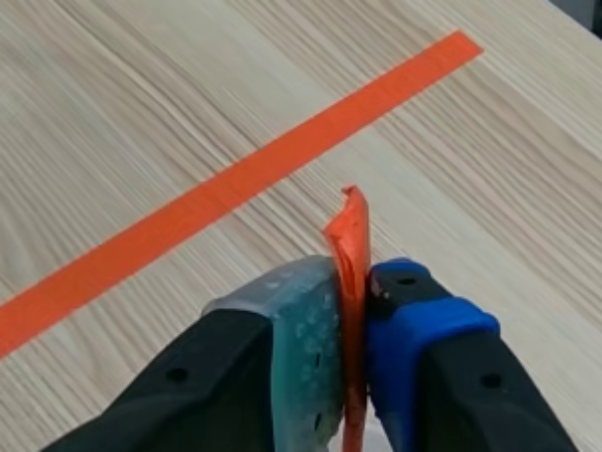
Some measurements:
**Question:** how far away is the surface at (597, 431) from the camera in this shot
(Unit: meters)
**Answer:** 0.299 m

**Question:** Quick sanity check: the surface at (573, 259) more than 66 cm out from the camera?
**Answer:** no

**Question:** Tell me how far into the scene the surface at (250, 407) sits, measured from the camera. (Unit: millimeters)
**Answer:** 96 mm

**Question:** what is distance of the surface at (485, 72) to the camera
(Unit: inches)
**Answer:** 16.1 in

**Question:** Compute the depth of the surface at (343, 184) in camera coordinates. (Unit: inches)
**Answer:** 14.4 in

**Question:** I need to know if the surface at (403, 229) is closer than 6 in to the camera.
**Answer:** no

